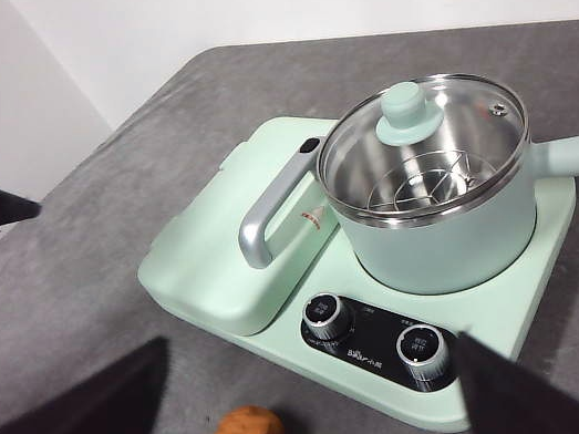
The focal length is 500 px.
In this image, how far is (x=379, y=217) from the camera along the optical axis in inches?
13.29

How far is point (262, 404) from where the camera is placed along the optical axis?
44.0cm

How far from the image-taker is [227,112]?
857mm

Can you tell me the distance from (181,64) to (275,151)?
2.512ft

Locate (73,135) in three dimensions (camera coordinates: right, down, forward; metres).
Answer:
(-0.649, -0.245, 1.548)

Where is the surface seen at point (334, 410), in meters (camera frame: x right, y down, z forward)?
(0.038, 0.160, 0.409)

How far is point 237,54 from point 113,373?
986 millimetres

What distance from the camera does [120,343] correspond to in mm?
569

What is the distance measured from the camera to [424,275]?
366mm

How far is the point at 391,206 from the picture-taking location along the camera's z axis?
378mm

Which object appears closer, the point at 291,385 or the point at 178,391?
the point at 291,385

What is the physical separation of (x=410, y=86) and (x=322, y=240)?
6.55 inches

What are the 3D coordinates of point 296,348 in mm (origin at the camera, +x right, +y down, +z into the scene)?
(5, 106, 398)

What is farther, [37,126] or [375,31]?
[37,126]

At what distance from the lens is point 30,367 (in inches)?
23.78

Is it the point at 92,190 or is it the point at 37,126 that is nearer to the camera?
the point at 92,190

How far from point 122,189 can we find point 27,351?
286 millimetres

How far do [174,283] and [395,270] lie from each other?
0.681ft

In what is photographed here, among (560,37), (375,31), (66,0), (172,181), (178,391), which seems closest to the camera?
(178,391)

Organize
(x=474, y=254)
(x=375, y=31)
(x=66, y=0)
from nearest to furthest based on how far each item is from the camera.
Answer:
(x=474, y=254) → (x=375, y=31) → (x=66, y=0)

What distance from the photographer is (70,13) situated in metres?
1.297

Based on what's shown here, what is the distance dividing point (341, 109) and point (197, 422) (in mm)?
463

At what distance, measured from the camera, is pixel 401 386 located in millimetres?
341
